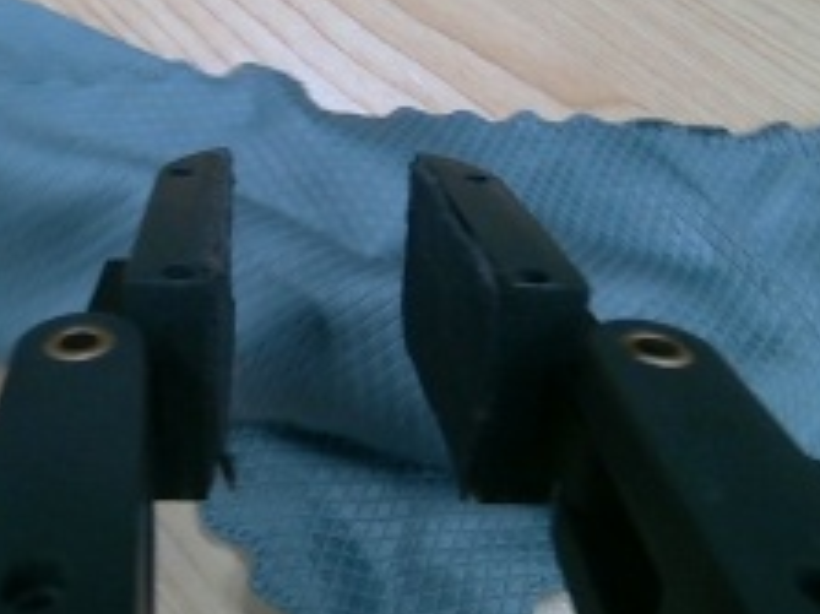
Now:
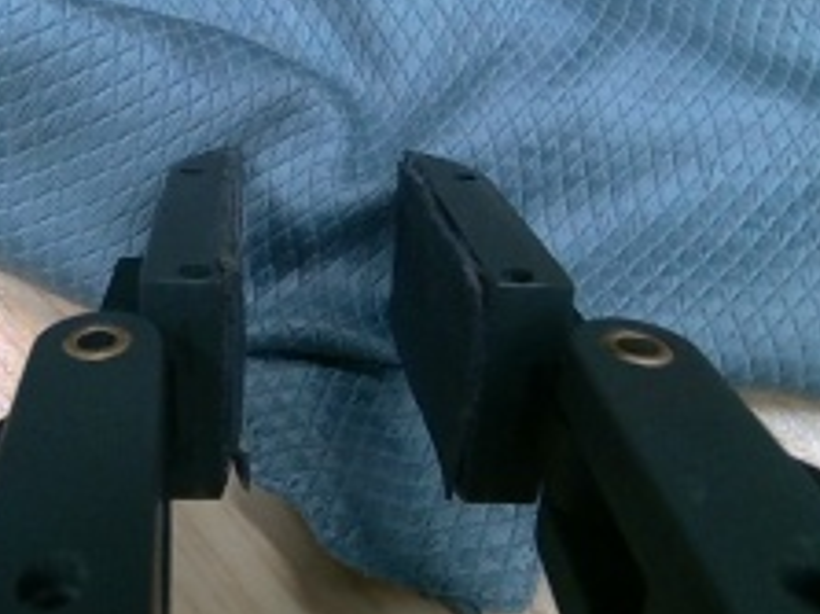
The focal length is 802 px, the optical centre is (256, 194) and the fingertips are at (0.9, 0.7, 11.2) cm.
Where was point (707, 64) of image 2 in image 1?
[608, 261]
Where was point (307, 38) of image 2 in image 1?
[308, 223]
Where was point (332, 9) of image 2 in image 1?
[326, 208]
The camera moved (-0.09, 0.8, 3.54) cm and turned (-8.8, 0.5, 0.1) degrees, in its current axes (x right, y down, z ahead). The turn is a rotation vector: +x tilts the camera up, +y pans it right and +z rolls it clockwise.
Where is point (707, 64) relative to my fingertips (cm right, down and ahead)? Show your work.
Match in image 1: (608, 261)
Lens distortion: small
With the camera's turn undone = (608, 261) rotated by (8.8, -0.5, -0.1) degrees = (599, 137)
Shift in x = 599 - 707 = -108 px
Pixels from centre = 599 - 256 = 343 px
Depth = (focal length * move right - pixels from centre * move ahead) / shift = (802 * (-0.09) - 343 * 3.54) / (-108) = (-72.18 - 1214.22) / (-108) = -1286.4 / (-108) = 11.9 cm
Right of the camera = (x - centre x) * depth / focal length = (707 - 256) * 11.9 / 802 = 6.7 cm
Down from the camera = (y - centre y) * depth / focal length = (64 - 194) * 11.9 / 802 = -1.9 cm
Offset = (right, down, depth) - fingertips = (6.7, -1.9, 11.9) - (0.9, 0.7, 11.2) = (5.8, -2.6, 0.7) cm
Between the fingers? no
